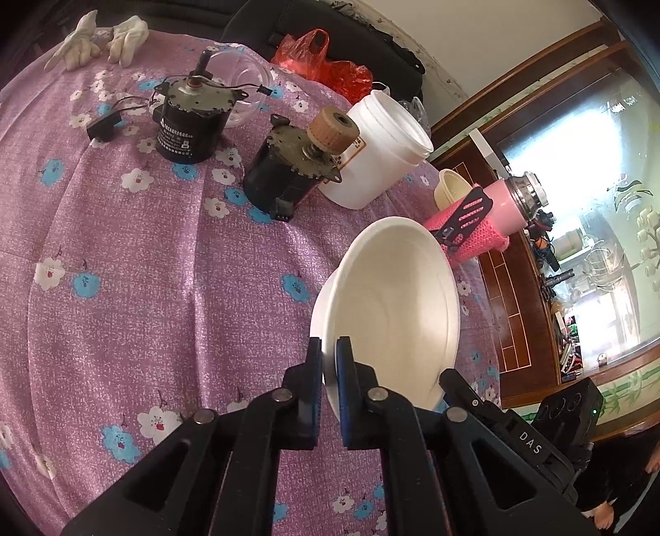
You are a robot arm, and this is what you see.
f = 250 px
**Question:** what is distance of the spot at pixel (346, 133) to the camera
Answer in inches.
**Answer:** 6.0

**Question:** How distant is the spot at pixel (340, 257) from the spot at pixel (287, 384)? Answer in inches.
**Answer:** 5.9

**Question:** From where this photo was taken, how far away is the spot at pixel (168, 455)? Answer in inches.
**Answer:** 1.8

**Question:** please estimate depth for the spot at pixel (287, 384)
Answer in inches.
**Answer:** 3.5

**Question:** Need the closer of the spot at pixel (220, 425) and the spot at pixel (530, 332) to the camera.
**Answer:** spot at pixel (220, 425)

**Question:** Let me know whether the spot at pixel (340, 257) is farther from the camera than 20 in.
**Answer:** No

